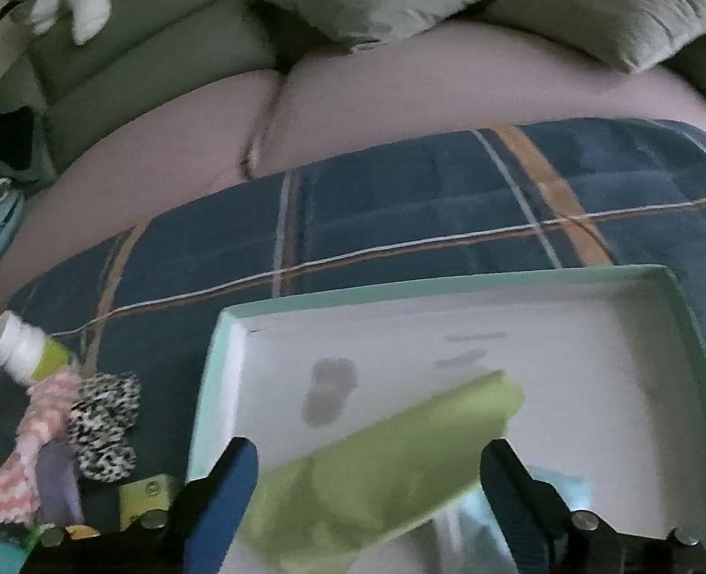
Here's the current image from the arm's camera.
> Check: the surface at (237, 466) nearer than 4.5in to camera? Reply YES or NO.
YES
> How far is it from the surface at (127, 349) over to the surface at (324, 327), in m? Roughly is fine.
0.19m
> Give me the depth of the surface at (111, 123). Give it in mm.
818mm
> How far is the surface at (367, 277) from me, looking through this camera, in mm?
267mm
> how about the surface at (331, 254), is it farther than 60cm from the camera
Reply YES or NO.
NO
